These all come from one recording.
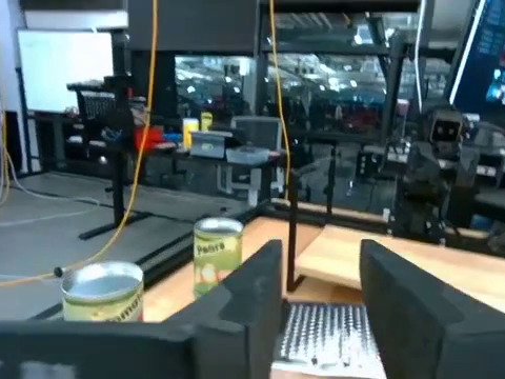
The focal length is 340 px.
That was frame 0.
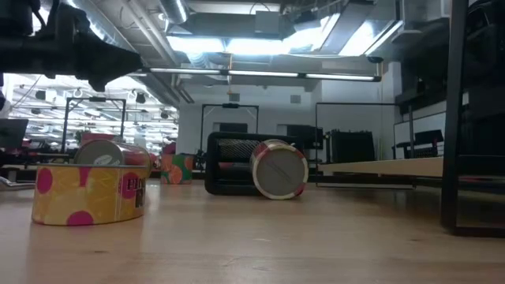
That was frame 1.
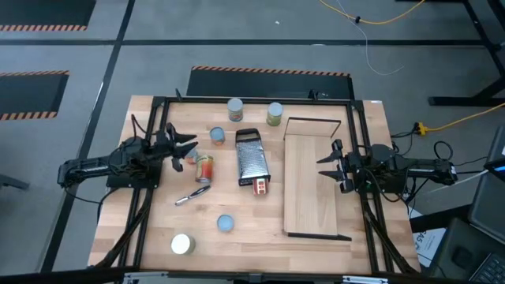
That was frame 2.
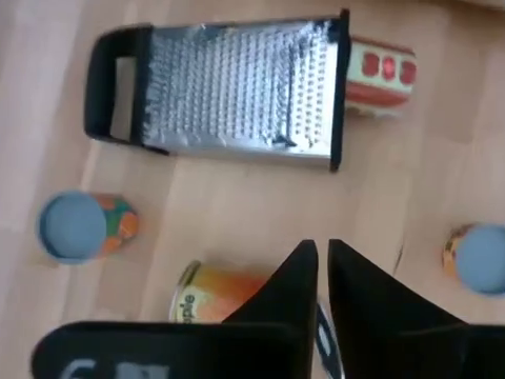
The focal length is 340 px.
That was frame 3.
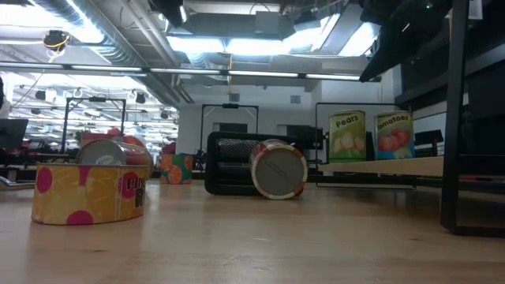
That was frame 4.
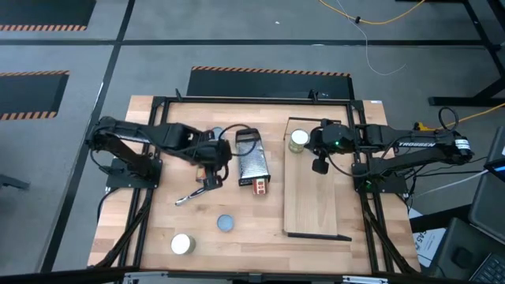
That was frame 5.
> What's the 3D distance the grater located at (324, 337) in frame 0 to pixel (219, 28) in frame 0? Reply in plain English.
My estimate is 4.20 meters.
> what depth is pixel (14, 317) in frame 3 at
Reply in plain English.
Roughly 0.37 meters.
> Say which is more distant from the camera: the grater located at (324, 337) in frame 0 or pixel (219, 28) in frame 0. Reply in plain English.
Pixel (219, 28) in frame 0 is the farther one.
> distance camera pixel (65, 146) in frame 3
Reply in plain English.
About 0.38 meters.
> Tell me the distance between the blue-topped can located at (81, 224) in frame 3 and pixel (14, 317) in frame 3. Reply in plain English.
It's about 0.15 meters.
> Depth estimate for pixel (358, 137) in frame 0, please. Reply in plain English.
That's 3.55 meters.
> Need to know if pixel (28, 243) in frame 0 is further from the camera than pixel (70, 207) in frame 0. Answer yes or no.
No
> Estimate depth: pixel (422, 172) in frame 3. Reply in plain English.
I'd say 0.32 meters.
